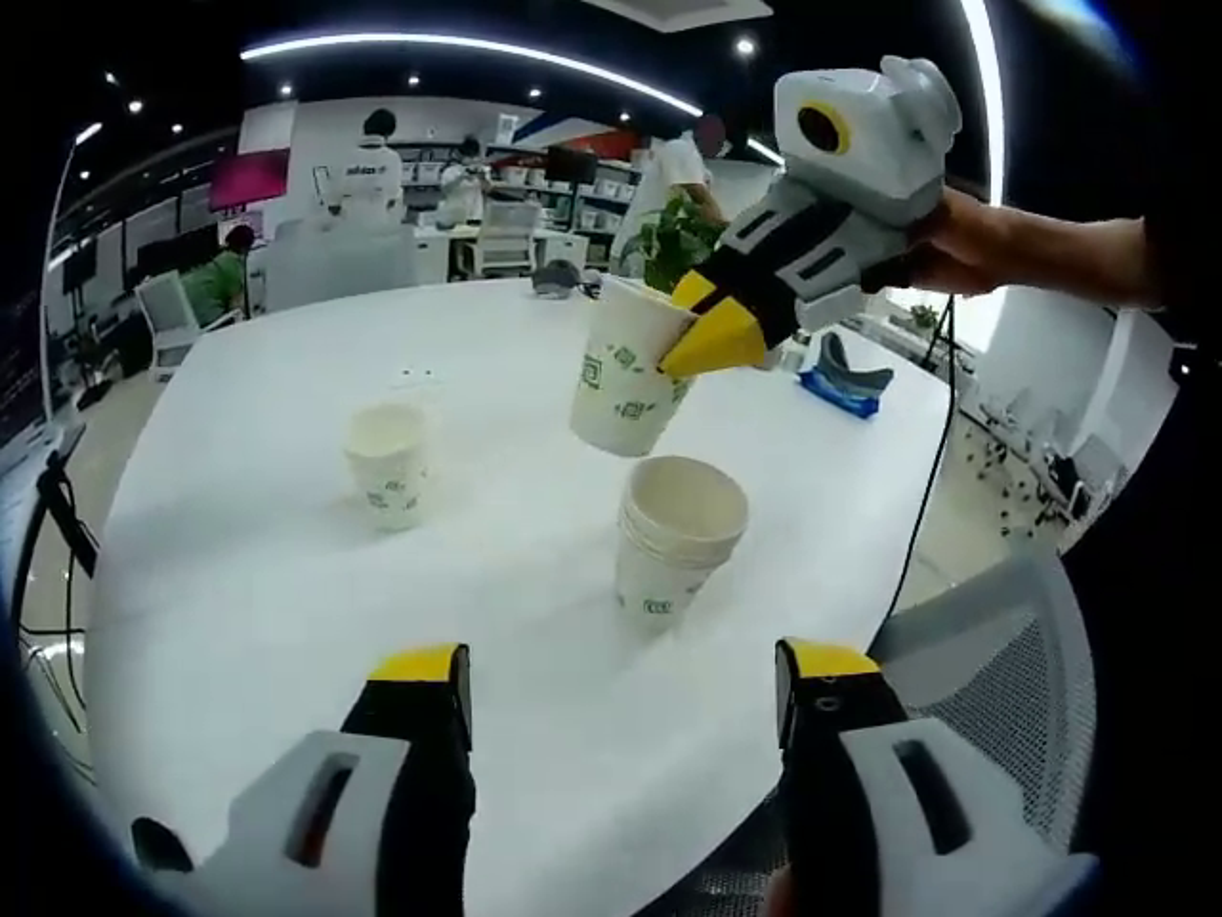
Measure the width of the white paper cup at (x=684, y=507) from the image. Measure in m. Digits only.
0.065

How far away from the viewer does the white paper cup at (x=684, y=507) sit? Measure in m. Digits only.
0.257

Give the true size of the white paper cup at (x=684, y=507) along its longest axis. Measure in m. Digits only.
0.110

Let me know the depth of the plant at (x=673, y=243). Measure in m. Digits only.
0.705

